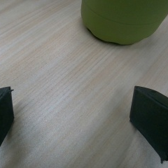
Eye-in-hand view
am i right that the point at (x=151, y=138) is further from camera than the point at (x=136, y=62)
Nope
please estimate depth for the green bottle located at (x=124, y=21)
About 0.117 metres
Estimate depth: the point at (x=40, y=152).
About 0.090 metres
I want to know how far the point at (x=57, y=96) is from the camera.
About 0.110 metres
